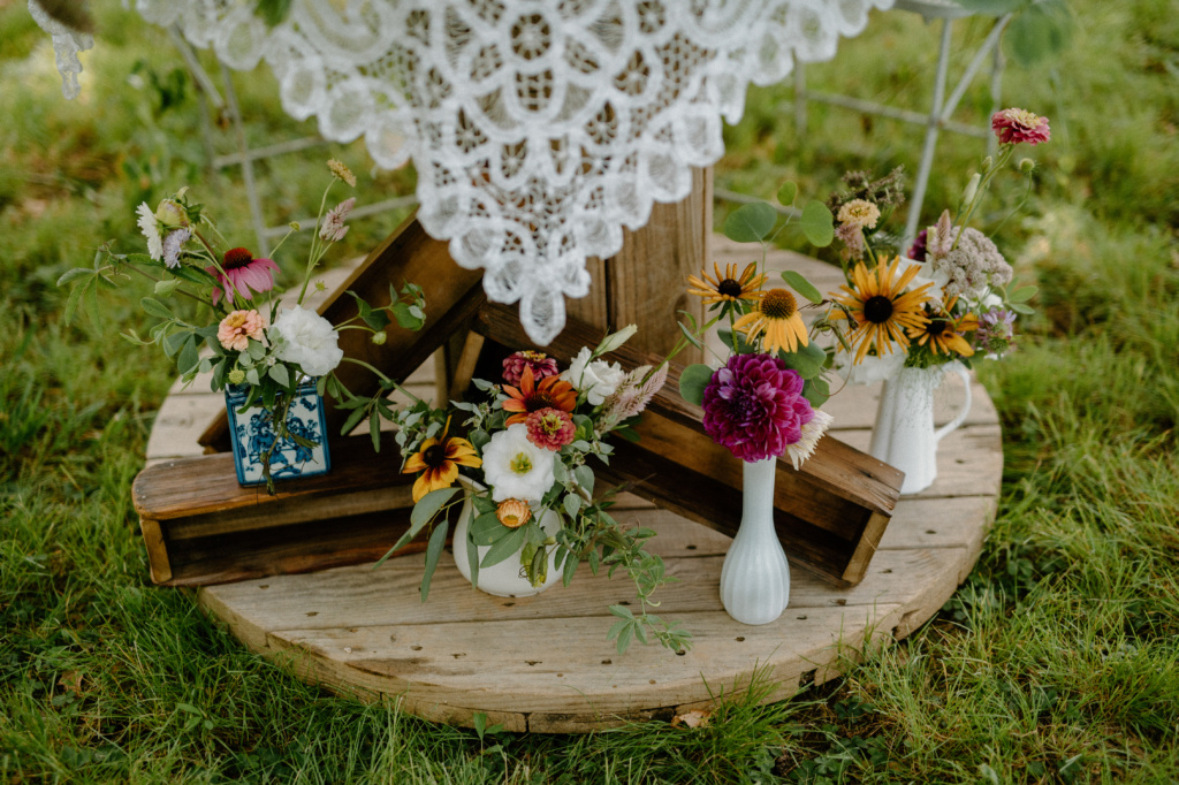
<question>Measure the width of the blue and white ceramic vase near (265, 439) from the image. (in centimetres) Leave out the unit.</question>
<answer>11.1</answer>
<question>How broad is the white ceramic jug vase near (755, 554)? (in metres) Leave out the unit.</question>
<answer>0.064</answer>
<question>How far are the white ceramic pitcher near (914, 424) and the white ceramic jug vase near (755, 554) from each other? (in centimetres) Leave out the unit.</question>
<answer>27.9</answer>
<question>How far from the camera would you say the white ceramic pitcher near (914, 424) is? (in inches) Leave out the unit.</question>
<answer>58.0</answer>
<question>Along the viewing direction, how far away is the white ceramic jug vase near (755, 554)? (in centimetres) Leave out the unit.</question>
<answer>134.0</answer>
